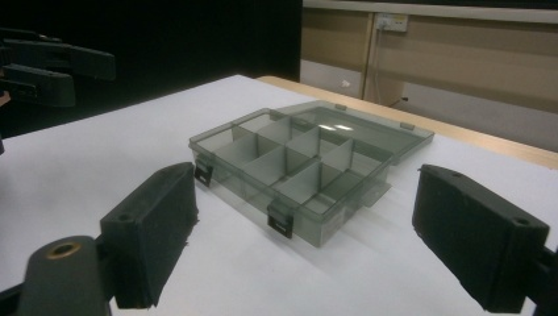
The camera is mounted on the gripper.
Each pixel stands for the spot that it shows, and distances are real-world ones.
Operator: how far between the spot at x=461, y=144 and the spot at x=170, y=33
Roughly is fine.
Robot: 79 cm
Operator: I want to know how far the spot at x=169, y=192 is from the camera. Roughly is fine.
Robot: 8 cm
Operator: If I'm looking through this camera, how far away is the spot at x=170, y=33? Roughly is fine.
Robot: 83 cm
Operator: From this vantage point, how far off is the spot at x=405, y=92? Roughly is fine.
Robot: 219 cm
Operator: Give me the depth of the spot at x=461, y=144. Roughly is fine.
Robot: 40 cm
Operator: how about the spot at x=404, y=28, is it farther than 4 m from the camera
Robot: no
